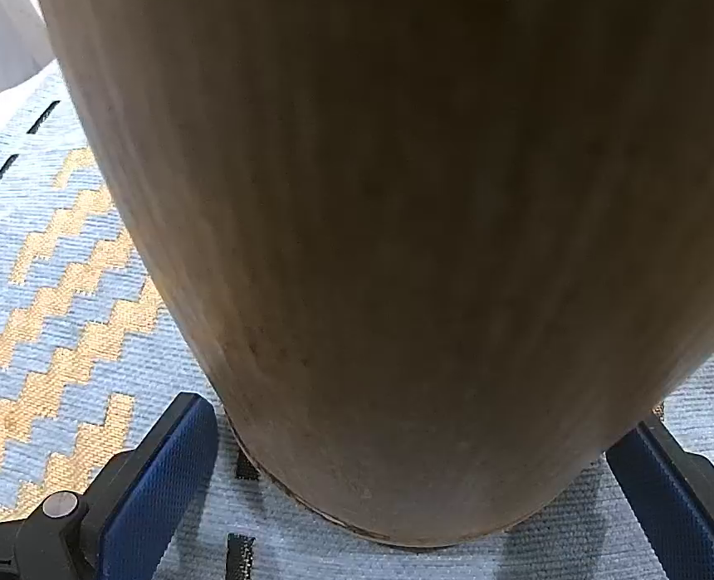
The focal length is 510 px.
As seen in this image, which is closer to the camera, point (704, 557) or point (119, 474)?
point (704, 557)

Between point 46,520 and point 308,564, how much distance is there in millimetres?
56

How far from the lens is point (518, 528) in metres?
0.104

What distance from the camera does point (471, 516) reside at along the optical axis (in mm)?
84

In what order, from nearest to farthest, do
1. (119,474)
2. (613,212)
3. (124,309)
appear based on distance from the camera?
(613,212), (119,474), (124,309)

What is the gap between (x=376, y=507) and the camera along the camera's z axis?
8.4 centimetres

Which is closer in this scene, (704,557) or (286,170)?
(286,170)

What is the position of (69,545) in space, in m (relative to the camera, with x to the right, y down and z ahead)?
(-0.047, 0.041, 0.066)

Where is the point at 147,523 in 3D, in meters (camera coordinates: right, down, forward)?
(-0.039, 0.043, 0.081)

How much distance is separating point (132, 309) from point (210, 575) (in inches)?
3.04

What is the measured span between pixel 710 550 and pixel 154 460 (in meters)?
0.098

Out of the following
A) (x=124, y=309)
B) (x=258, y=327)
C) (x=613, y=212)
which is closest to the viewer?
(x=613, y=212)

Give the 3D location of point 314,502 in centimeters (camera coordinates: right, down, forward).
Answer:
(-0.9, 4.2, 9.5)

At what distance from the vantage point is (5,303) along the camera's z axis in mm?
138

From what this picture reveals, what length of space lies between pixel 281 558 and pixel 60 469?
6.2 centimetres

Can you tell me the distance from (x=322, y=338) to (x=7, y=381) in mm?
124

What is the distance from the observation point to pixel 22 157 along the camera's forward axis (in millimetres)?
177

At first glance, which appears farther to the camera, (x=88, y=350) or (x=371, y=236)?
(x=88, y=350)

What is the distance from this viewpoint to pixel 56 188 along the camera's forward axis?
167 millimetres

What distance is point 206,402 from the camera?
111mm

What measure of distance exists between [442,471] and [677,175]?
0.051 meters

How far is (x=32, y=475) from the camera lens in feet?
0.358

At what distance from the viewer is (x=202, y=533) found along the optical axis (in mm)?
104
